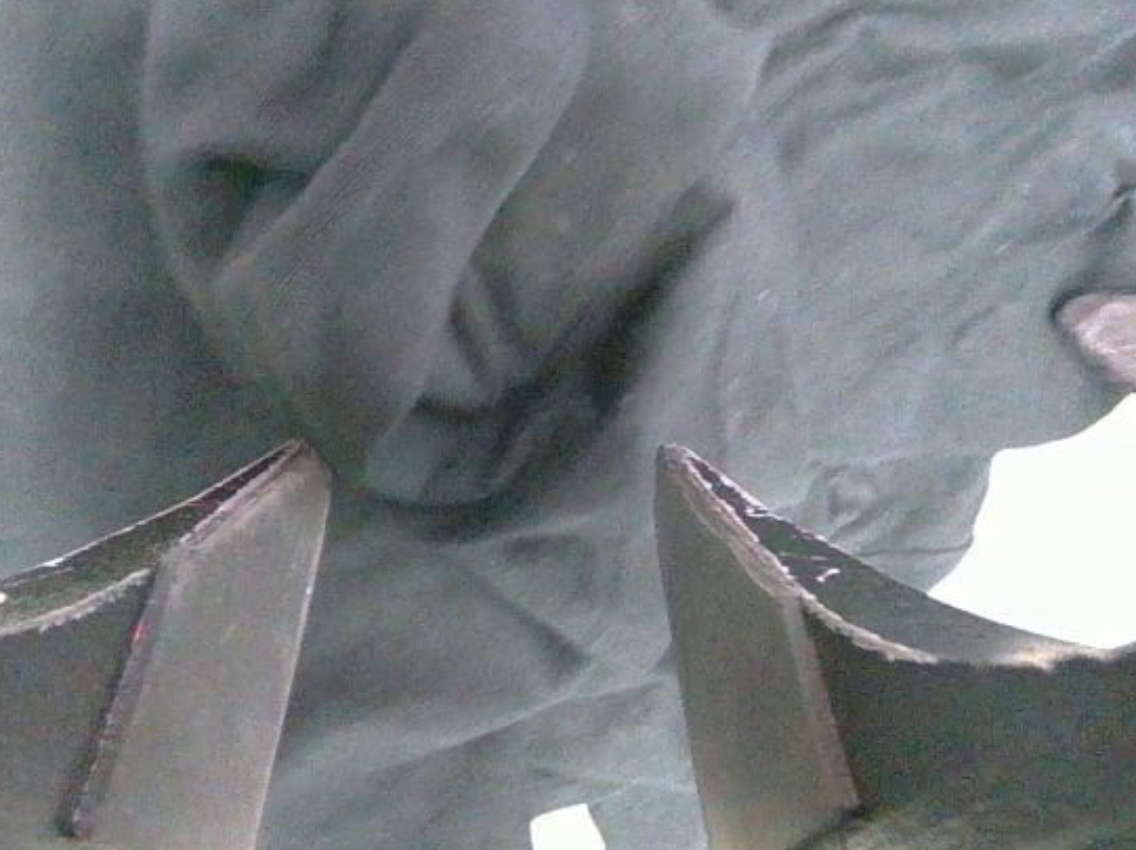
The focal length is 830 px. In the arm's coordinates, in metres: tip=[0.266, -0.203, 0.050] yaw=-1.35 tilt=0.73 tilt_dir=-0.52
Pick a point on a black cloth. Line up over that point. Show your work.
Black cloth: pixel (654, 141)
Going straight down, the gripper lands at: (448, 424)
Offset right in the image ~ 0.043 m
Offset up in the image ~ 0.053 m
Image right, in the arm's axes = (cos(yaw), sin(yaw)) = (cos(-1.35), sin(-1.35)) = (0.219, -0.976)
Image up, in the arm's axes = (-sin(yaw), cos(yaw)) = (0.976, 0.219)
Move = offset right * image right + offset up * image up = 0.043 * (0.219, -0.976) + 0.053 * (0.976, 0.219) = (0.061, -0.030) m
Target = tip + move = (0.266, -0.203) + (0.061, -0.030) = (0.327, -0.233) m
Distance to move = sqrt(0.061**2 + (-0.030)**2) = 0.068 m
Lined up already (within 0.02 m)? 0.068 >= 0.02, so no
